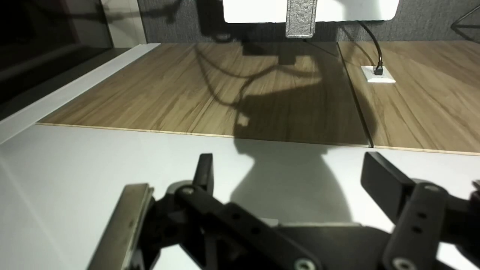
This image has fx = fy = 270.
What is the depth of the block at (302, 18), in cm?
47.5
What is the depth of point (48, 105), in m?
0.934
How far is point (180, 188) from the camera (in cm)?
11.2
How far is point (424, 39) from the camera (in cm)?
130.6
